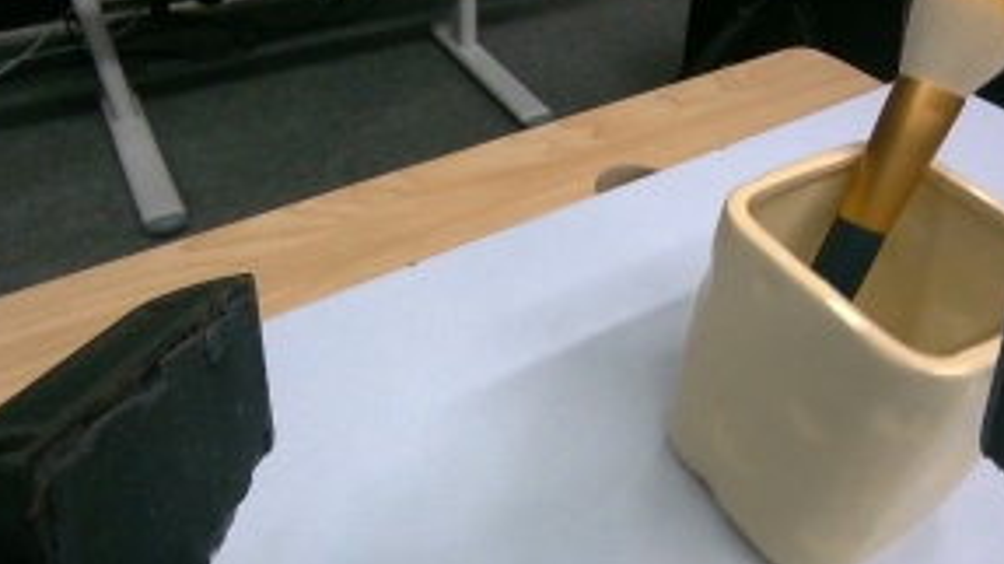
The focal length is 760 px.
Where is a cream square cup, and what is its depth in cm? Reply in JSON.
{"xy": [827, 415], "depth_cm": 20.0}
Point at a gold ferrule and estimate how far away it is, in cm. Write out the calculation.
Position in the image: (925, 106)
Edges: (863, 226), (933, 85)
Apparent size = √((933 − 863)² + (226 − 85)²) = 157 px
True size ≈ 4.5 cm
Depth = focal length × true size ÷ apparent size = 760 × 4.5 ÷ 157 = 21.8 cm
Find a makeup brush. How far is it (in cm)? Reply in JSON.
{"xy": [967, 40], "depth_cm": 21.1}
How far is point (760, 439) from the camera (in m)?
0.23
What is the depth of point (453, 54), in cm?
180.5
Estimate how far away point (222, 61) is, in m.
1.75
